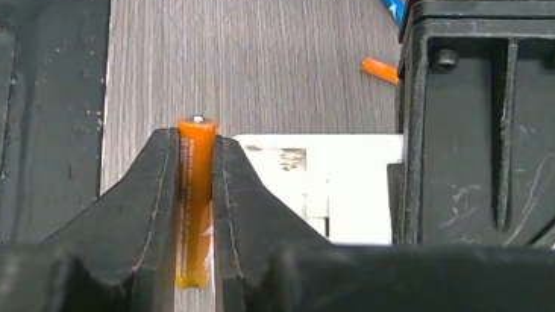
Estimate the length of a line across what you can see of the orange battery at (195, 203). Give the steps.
Physical size: about 3.7 cm
Opposite edges: (194, 287), (197, 117)
Apparent size = sqrt((197 - 194)^2 + (287 - 117)^2) = 170 px
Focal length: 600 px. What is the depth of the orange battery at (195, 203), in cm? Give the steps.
Distance = focal length * physical size / apparent size = 600 * 3.7 / 170 = 13.1 cm
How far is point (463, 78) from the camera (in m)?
0.150
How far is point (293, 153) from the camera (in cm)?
16.5
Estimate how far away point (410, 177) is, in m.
0.148
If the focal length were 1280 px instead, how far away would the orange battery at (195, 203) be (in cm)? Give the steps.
Distance = focal length * physical size / apparent size = 1280 * 3.7 / 170 = 27.9 cm
